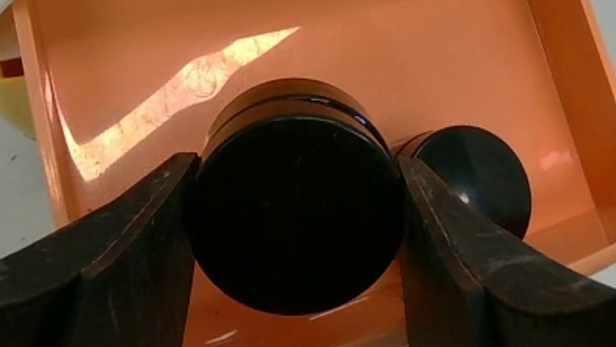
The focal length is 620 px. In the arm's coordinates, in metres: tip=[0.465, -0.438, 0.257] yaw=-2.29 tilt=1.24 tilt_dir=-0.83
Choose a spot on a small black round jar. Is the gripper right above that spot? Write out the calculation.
Small black round jar: at (295, 237)
Where the gripper would land: (299, 171)
Offset right in the picture: about -0.005 m
Offset up in the picture: about -0.019 m
Picture right, in the arm's axes = (cos(yaw), sin(yaw)) = (cos(-2.29), sin(-2.29)) = (-0.659, -0.752)
Picture up, in the arm's axes = (-sin(yaw), cos(yaw)) = (0.752, -0.659)
Move = offset right * picture right + offset up * picture up = -0.005 * (-0.659, -0.752) + (-0.019) * (0.752, -0.659) = (-0.011, 0.016) m
Target = tip + move = (0.465, -0.438) + (-0.011, 0.016) = (0.454, -0.422) m
Distance to move = sqrt((-0.011)^2 + 0.016^2) = 0.019 m
Lined up (within 0.02 m)? 0.019 < 0.02, so yes
